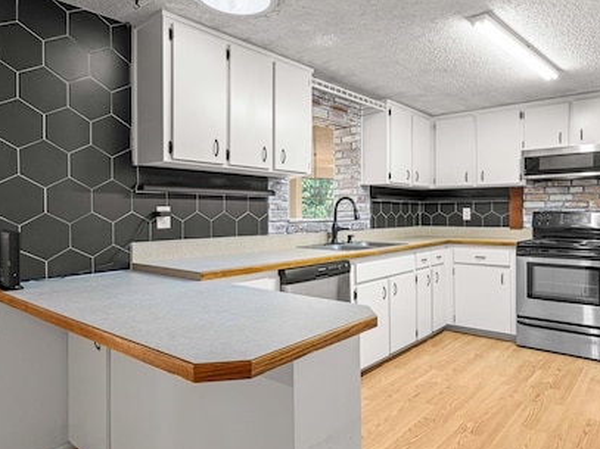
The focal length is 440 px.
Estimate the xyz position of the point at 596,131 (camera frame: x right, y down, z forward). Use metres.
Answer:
(2.54, -0.80, 3.52)

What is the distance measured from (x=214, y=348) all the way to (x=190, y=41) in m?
1.91

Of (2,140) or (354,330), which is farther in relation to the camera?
(2,140)

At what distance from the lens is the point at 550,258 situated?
11.4 ft

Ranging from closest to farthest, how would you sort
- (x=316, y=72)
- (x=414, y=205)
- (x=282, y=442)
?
(x=282, y=442), (x=316, y=72), (x=414, y=205)

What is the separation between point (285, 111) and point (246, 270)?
3.82 feet

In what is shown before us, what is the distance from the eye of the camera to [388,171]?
12.9 ft

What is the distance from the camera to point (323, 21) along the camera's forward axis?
7.81 ft

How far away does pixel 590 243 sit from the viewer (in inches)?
135

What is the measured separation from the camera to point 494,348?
3640 millimetres

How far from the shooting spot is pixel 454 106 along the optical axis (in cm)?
415

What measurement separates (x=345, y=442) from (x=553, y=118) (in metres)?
3.65

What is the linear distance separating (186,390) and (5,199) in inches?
51.8

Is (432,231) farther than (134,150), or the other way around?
(432,231)

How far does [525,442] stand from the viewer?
218cm

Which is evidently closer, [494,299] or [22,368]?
[22,368]

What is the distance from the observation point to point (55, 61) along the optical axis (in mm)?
2307

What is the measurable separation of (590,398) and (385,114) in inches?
105

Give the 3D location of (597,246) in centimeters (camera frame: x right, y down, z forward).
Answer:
(236, 18, 328)

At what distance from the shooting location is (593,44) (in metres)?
2.53

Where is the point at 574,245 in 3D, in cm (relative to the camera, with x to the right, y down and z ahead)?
(225, 17, 342)

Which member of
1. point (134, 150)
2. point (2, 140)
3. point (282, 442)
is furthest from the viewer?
point (134, 150)

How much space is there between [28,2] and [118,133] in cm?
70
